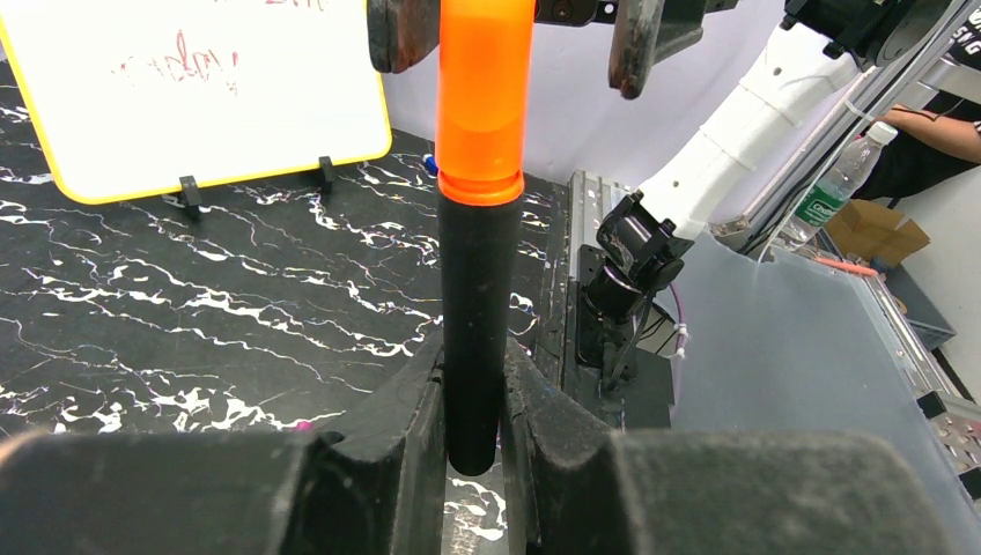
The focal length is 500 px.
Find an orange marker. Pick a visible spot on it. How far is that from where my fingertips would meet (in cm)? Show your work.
Where the fingertips would meet: at (473, 341), depth ≈ 14.9 cm
Orange marker: at (485, 26), depth ≈ 7.2 cm
Ahead = object depth - fingertip depth = 7.2 - 14.9 = -7.7 cm
Right of the fingertips ≈ 0.3 cm
Down from the fingertips ≈ -5.5 cm
Distance = √(ahead² + right² + down²) = √((-7.7)² + 0.3² + (-5.5)²) = 9.5 cm
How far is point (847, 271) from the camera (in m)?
0.864
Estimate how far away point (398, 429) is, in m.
0.078
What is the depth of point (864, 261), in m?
2.304
